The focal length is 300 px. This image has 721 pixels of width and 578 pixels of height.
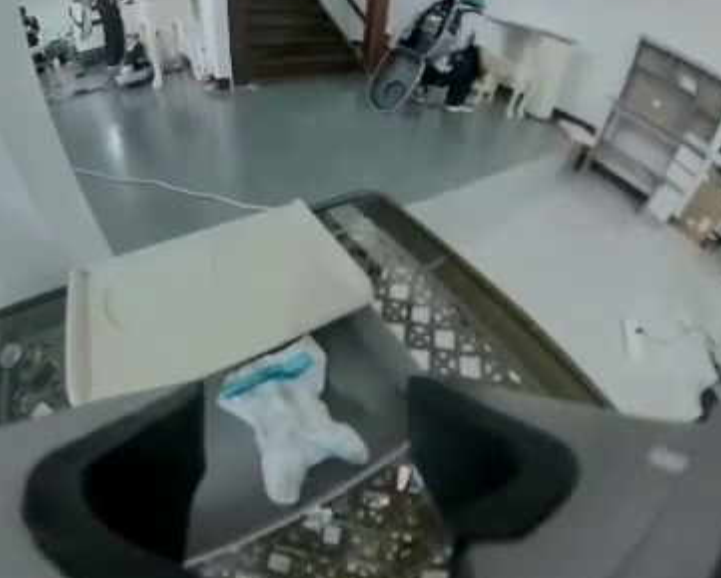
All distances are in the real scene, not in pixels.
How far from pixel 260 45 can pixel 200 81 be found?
0.670 m

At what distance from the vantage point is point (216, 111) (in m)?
1.604

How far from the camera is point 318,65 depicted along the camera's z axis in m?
2.414

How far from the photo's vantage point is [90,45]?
7.554 feet

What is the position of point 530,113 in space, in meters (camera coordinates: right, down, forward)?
(1.768, -1.666, 2.618)

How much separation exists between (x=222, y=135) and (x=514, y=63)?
2870 mm

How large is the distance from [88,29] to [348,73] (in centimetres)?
376.2

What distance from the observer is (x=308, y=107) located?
182.2 centimetres

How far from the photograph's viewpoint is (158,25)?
158.3cm

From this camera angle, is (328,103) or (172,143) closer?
(172,143)

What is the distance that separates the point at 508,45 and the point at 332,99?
6.642 feet

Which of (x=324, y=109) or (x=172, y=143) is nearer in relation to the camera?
(x=172, y=143)

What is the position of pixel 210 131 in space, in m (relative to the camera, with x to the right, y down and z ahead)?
(-0.829, -0.890, 1.421)

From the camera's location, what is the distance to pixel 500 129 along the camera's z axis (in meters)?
2.140

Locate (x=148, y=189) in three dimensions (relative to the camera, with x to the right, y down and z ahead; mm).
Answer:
(-888, -409, 1033)

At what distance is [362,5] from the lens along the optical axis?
8.066ft

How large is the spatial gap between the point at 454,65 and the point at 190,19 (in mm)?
2253

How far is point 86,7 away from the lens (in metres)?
1.888

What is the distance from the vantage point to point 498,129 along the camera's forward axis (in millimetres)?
2118

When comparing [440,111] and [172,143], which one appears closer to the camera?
[172,143]

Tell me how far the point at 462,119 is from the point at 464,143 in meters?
0.487
